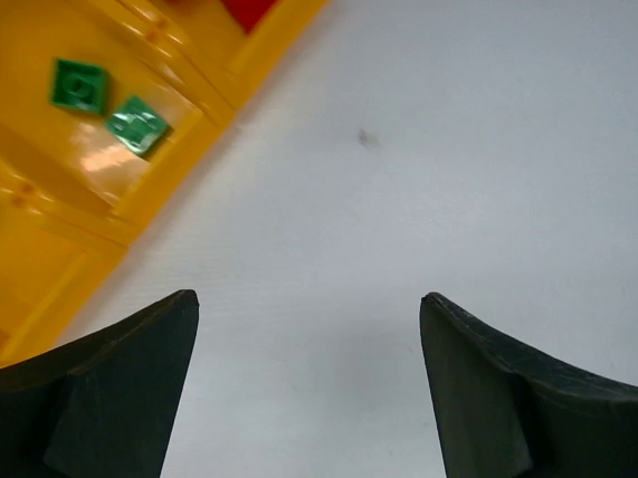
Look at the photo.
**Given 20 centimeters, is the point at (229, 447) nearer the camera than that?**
Nope.

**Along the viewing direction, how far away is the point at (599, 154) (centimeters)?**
38 centimeters.

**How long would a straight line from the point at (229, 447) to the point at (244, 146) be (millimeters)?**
239 millimeters.

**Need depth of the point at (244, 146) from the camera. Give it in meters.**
0.34 meters.

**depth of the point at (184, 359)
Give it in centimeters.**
14 centimeters.

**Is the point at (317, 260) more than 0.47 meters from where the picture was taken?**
Nope.

